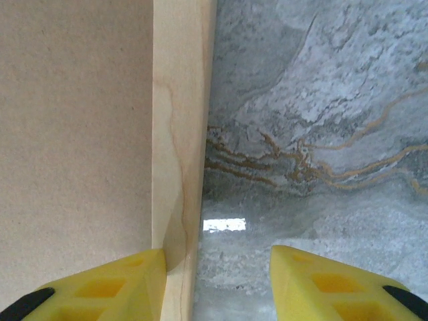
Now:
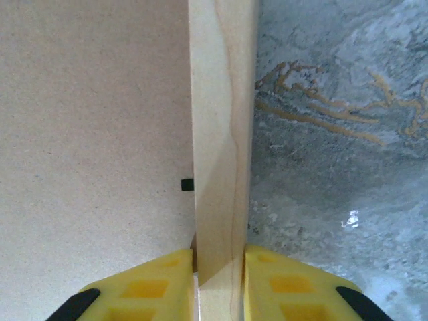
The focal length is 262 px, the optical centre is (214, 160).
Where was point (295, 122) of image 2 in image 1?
[209, 168]
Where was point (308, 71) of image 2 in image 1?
[215, 130]
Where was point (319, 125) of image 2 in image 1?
[227, 171]
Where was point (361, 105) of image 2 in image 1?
[257, 157]
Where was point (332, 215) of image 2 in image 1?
[245, 241]
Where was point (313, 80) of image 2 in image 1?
[219, 137]
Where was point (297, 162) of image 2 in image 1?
[213, 200]
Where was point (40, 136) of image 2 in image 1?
out of view
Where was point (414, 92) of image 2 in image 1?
[294, 148]
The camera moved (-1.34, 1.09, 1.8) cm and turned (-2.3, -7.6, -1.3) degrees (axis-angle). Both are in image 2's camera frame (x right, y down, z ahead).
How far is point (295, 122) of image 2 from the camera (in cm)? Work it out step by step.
Match in image 1: (209, 168)
Lens distortion: small
With the camera's turn undone = (209, 168) rotated by (2.3, 7.6, 1.3) degrees = (244, 158)
Disparity in x = 244 - 295 = -51 px
Pixels from centre = 244 - 214 = 30 px
Depth = (focal length * move right - pixels from centre * move ahead) / disparity = (262 * (-1.34) - 30 * 1.8) / (-51) = (-351.08 - 54) / (-51) = -405.08 / (-51) = 7.9 cm
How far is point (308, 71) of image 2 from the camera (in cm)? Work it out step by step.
Match in image 1: (215, 130)
Lens distortion: small
With the camera's turn undone = (215, 130) rotated by (2.3, 7.6, 1.3) degrees = (251, 119)
Disparity in x = 251 - 308 = -57 px
Pixels from centre = 251 - 214 = 37 px
Depth = (focal length * move right - pixels from centre * move ahead) / disparity = (262 * (-1.34) - 37 * 1.8) / (-57) = (-351.08 - 66.6) / (-57) = -417.68 / (-57) = 7.3 cm
